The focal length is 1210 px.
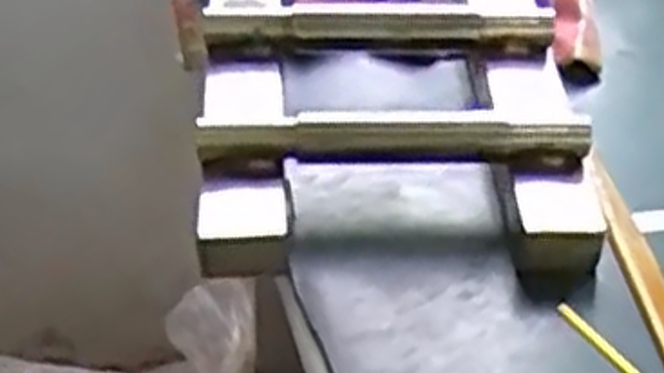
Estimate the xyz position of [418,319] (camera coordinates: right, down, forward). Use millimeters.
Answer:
(37, 57, 514)

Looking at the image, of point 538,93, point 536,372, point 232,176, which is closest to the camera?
point 536,372

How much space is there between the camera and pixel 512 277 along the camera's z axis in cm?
53.8

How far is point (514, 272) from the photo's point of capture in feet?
1.77

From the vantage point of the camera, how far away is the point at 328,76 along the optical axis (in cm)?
67.6

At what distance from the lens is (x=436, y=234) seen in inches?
22.58

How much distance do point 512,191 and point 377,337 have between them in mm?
100

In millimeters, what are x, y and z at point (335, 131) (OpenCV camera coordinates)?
(2, -25, 548)

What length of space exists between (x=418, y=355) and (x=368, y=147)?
0.10 m

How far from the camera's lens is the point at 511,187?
55.8cm

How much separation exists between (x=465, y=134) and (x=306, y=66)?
0.14m

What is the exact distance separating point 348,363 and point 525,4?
257mm

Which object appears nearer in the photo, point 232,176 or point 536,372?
point 536,372

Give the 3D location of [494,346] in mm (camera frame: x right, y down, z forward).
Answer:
(68, 67, 503)

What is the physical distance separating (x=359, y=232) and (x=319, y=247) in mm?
20

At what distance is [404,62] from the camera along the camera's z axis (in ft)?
2.20

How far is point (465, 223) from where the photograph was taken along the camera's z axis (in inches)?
22.75

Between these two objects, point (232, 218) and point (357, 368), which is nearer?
point (357, 368)

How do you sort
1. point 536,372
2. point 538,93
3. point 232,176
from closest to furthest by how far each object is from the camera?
point 536,372
point 232,176
point 538,93

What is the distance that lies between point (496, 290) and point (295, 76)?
196mm

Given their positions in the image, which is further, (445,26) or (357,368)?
(445,26)

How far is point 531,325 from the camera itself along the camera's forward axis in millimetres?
517

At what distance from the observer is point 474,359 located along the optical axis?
1.634 feet
